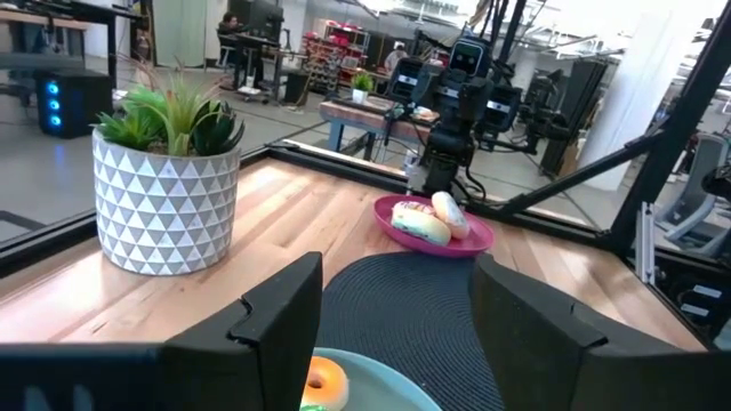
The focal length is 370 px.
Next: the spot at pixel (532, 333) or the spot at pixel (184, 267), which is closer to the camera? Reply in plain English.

The spot at pixel (532, 333) is closer to the camera.

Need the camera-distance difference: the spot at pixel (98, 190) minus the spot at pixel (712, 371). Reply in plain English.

Around 306 mm deeper.

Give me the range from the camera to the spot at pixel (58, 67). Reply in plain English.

3067 mm.

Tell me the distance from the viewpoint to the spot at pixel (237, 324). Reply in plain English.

The spot at pixel (237, 324) sits about 63 mm away.

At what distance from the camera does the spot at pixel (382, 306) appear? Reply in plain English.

Close to 411 mm.

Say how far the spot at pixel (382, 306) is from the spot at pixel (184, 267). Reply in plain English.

Looks like 213 mm.

